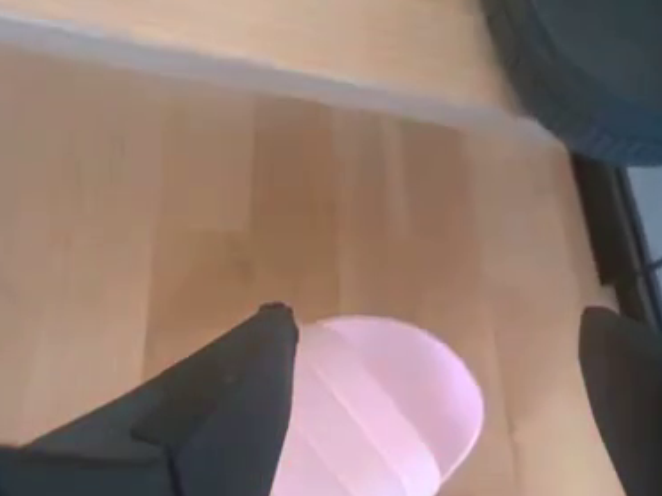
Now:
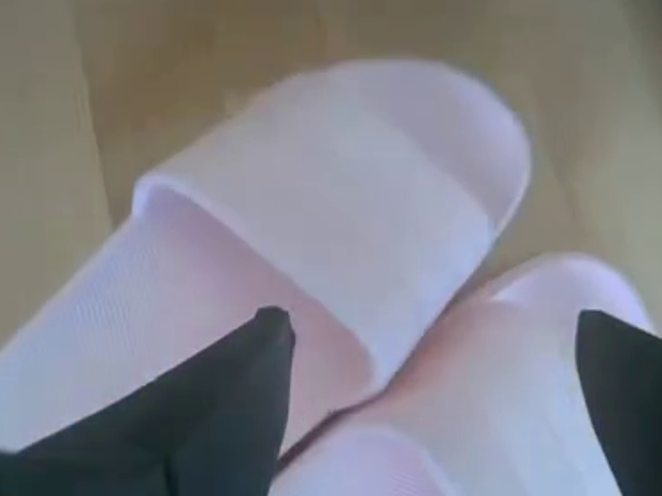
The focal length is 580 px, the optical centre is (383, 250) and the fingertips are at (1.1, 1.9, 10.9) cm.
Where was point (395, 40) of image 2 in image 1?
[392, 302]
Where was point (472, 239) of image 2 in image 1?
[421, 479]
